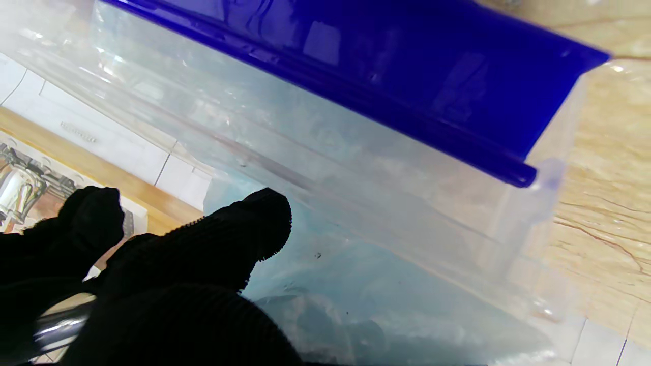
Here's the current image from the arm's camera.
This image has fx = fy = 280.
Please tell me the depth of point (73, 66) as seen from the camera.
Roughly 0.486 m

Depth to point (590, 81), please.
Roughly 0.077 m

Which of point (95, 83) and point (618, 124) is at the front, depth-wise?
Point (618, 124)

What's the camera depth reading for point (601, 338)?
Roughly 0.346 m

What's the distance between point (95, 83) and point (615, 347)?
Roughly 0.878 m

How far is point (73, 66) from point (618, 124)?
Roughly 0.694 m

